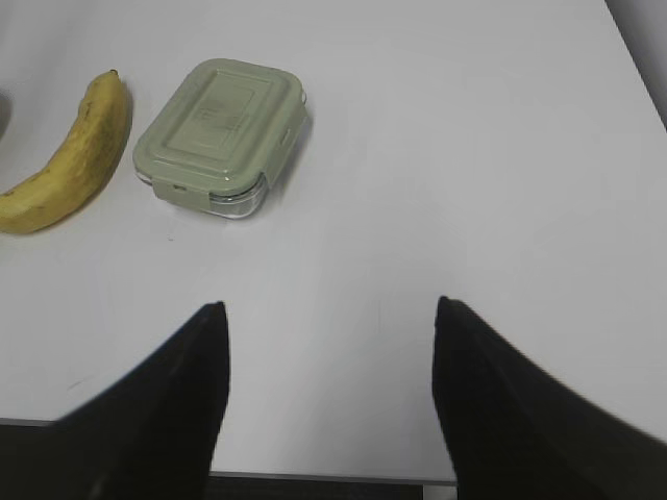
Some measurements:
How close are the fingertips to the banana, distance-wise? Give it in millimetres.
366 millimeters
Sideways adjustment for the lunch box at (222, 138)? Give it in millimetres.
left by 78 millimeters
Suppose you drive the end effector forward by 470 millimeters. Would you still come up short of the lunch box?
no
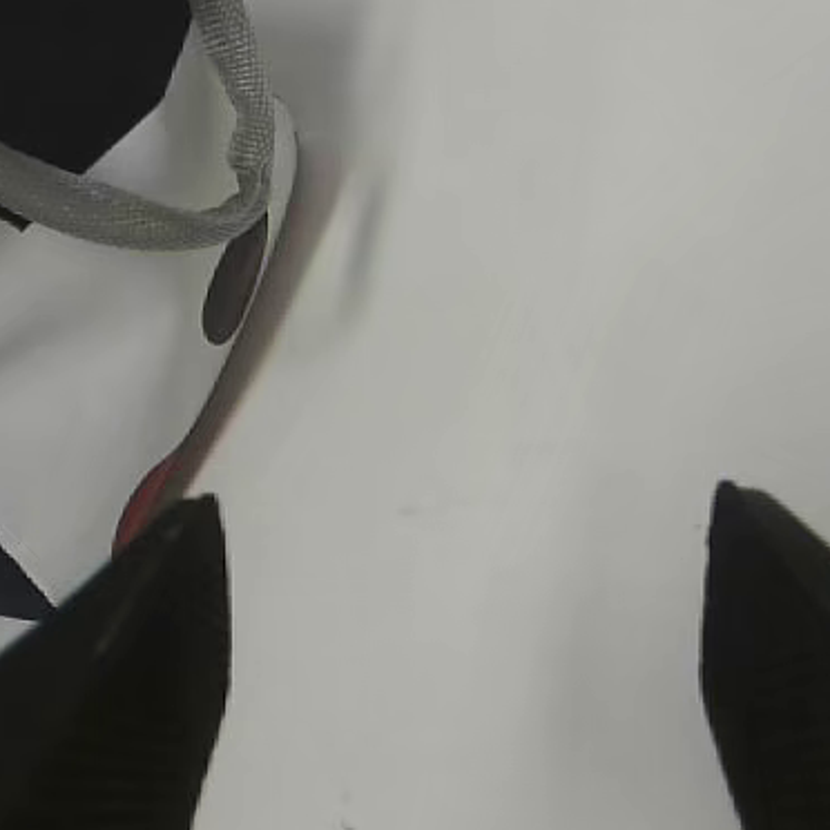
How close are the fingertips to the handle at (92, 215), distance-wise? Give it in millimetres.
221 millimeters
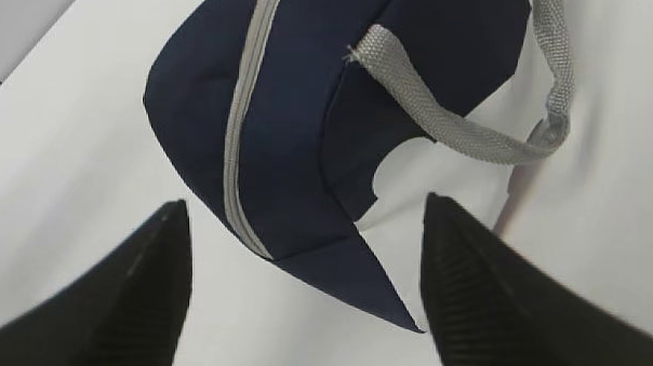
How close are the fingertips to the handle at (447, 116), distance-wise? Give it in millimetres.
135 millimeters
